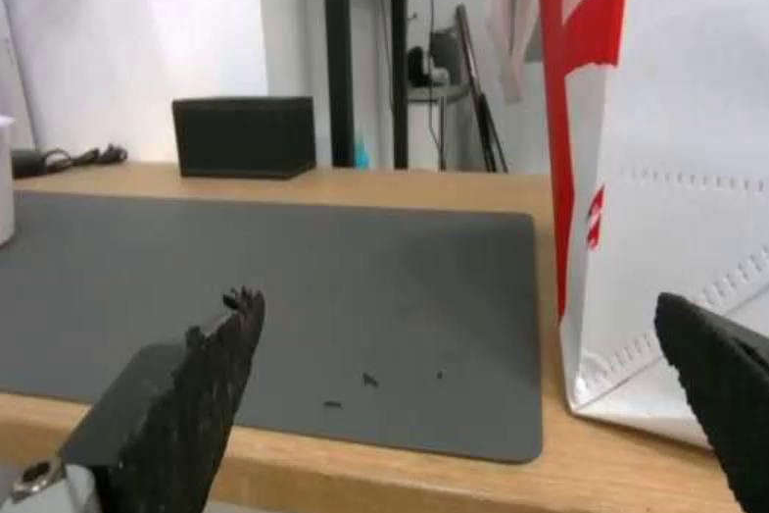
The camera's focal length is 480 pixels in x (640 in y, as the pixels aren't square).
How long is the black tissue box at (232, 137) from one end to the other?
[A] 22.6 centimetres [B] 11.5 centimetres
A
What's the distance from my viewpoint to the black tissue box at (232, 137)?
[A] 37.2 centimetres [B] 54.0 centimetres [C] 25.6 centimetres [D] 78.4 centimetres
D
